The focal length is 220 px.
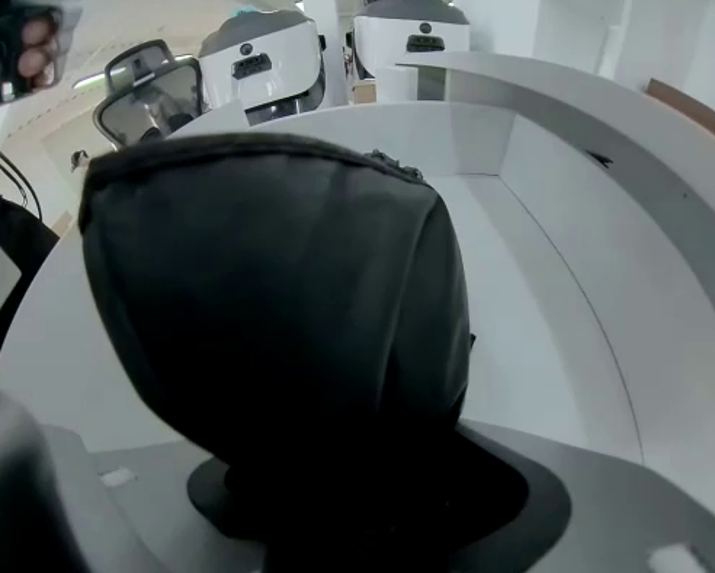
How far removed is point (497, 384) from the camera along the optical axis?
104mm

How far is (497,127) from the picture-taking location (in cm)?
18.4

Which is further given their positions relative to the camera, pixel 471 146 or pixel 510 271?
pixel 471 146

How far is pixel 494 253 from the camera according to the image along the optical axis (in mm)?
158

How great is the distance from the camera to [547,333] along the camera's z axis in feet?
0.373

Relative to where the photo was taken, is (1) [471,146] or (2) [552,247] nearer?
(2) [552,247]

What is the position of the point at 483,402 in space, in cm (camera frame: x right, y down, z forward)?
(7.1, 6.4, 10.1)

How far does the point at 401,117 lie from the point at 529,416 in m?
0.266

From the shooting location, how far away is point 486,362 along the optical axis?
0.372 ft

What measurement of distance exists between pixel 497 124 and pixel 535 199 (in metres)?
0.092

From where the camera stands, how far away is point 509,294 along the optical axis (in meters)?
0.136

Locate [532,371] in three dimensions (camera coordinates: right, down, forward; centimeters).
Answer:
(10.7, 5.0, 10.3)

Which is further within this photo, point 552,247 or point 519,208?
point 519,208

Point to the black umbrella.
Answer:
(281,294)

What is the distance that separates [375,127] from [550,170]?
167 millimetres

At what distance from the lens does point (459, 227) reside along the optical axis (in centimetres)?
18.0

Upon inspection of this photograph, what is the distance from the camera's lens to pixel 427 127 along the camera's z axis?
19.4cm

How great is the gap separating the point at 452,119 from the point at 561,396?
0.257 m
